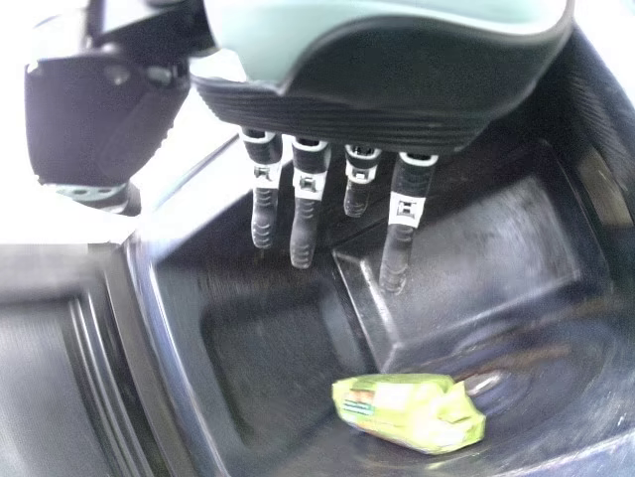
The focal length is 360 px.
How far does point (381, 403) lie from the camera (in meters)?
0.233

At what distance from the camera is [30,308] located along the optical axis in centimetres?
18.5

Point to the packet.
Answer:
(402, 410)

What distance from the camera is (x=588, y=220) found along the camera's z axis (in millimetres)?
314

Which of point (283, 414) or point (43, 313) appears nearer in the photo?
point (43, 313)

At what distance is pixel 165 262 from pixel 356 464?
0.637ft

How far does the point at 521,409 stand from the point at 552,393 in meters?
0.022

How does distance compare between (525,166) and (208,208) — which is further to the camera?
(525,166)

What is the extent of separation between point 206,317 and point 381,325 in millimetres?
252

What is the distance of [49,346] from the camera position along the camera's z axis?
185 millimetres

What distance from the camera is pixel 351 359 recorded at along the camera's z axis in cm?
41.0

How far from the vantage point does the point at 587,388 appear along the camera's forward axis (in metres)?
0.159

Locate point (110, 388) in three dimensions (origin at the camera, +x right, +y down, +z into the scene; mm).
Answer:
(-146, 115, 197)

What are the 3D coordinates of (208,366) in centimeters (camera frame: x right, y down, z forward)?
(-9.2, 11.4, 25.1)

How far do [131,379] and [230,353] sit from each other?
90 millimetres

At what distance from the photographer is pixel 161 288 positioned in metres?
0.244

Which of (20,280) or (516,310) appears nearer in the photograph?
(20,280)

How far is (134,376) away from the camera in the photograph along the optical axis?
0.212m
